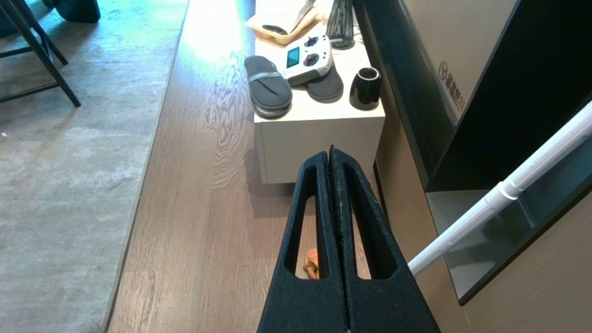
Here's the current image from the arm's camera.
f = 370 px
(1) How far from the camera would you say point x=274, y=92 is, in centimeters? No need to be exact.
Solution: I'd say 107 cm.
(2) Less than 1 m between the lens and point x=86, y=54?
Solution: no
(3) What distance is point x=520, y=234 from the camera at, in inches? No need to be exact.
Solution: That's 32 in.
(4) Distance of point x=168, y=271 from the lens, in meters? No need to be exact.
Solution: 1.19 m from the camera.
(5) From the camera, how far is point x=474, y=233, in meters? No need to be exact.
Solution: The depth is 0.83 m.
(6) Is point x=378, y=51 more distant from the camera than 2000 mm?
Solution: no
